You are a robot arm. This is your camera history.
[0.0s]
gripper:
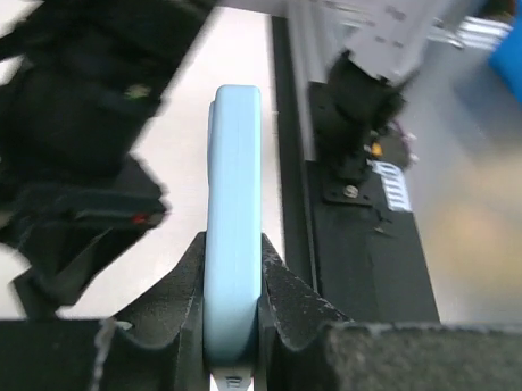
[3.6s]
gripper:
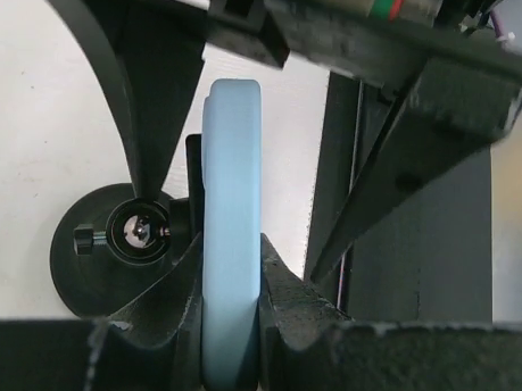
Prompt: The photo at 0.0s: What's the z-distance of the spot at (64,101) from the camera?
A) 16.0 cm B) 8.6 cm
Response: A)

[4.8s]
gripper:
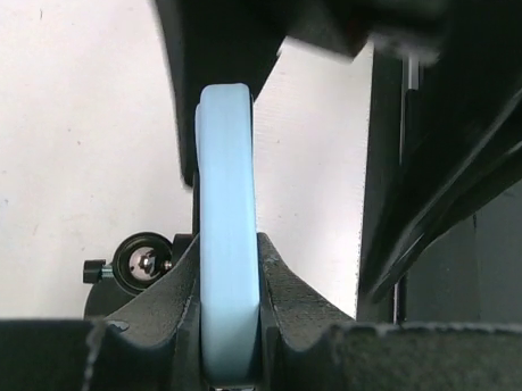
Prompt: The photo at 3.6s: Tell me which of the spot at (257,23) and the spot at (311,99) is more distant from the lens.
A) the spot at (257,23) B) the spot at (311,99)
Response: B)

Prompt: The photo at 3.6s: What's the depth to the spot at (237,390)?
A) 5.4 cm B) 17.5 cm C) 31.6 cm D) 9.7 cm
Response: D)

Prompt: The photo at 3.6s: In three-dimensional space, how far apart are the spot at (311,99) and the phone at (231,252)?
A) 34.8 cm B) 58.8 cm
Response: A)

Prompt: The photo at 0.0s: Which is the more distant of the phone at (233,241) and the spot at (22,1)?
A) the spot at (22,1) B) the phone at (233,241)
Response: A)

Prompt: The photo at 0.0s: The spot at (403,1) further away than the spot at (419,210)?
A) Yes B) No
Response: B)

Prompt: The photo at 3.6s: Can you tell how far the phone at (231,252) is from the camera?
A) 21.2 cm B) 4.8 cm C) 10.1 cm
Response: C)

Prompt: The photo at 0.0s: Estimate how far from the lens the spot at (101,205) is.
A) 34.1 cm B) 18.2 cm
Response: B)

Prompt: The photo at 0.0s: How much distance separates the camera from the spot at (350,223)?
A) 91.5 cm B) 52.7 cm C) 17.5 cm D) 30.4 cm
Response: B)

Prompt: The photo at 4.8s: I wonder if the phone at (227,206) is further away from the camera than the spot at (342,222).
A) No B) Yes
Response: A)

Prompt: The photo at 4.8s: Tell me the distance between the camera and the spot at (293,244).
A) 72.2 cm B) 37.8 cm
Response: B)

